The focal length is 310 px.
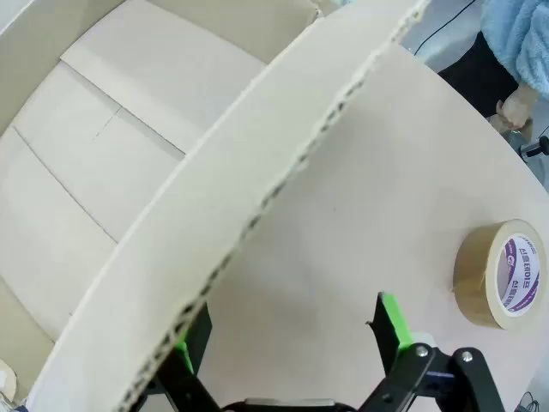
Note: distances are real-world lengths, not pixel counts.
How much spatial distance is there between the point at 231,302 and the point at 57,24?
0.34 m

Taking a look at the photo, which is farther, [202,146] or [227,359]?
[227,359]

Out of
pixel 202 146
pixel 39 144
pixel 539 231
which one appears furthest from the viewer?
pixel 539 231

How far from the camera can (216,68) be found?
0.28m

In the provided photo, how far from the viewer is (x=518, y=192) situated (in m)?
0.30

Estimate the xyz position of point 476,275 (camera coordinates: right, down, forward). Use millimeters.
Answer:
(183, 57, 233)

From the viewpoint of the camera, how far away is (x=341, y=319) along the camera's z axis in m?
0.25

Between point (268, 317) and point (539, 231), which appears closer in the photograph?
point (268, 317)

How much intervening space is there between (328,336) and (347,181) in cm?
13.9

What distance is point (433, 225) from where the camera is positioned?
0.905ft

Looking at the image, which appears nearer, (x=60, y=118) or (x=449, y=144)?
(x=60, y=118)

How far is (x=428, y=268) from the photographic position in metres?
0.27

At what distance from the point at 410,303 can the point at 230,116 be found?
0.23 m

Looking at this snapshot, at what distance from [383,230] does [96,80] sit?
326 millimetres

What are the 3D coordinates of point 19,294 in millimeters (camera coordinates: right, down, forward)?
(-253, 81, 218)

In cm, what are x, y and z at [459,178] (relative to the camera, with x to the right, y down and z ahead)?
(19.9, -3.8, 28.9)

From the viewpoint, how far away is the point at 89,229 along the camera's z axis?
0.24 metres

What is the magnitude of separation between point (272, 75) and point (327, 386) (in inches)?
9.89

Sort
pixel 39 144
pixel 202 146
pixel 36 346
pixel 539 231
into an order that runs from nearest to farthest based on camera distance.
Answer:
pixel 202 146, pixel 36 346, pixel 39 144, pixel 539 231

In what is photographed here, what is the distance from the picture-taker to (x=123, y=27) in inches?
10.79

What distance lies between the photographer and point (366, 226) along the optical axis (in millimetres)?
268

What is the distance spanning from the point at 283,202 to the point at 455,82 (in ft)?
2.62

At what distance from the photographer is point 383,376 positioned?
0.25 metres
